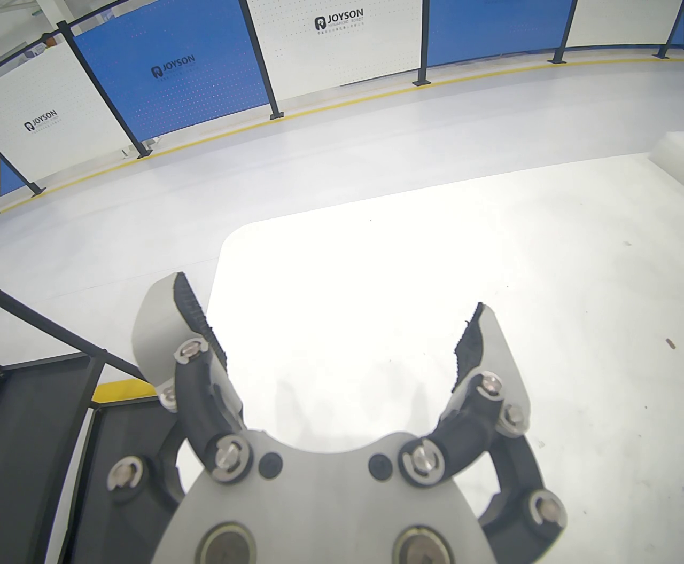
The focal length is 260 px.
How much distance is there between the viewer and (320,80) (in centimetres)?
221.7

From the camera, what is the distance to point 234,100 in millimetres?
2275

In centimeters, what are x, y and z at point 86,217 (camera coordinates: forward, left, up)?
(206.5, 205.9, 58.7)

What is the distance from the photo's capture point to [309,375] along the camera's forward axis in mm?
256

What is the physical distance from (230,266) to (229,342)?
0.122 m

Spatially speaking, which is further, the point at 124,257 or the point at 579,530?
the point at 124,257

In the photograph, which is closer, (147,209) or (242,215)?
(242,215)

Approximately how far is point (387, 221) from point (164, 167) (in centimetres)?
270.1

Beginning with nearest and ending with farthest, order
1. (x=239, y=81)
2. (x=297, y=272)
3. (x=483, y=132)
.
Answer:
(x=297, y=272)
(x=483, y=132)
(x=239, y=81)

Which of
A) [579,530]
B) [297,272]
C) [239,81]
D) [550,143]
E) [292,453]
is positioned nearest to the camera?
[292,453]

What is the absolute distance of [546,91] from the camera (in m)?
1.867

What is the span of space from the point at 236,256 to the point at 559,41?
3636mm

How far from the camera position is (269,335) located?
0.292m

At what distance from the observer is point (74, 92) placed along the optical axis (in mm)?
2091

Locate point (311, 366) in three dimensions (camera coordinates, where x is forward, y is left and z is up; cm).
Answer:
(26.1, 1.6, -8.2)

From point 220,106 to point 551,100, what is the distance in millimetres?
2761

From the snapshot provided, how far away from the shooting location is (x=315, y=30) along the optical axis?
192.8 cm

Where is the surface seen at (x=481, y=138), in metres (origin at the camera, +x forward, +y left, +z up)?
(1.610, -1.010, 0.964)

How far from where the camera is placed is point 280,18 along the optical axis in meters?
1.855

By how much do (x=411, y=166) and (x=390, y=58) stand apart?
1.369m

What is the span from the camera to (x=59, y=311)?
1.429 metres

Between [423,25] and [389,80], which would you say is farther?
[389,80]

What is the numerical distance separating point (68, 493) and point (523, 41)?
163.40 inches
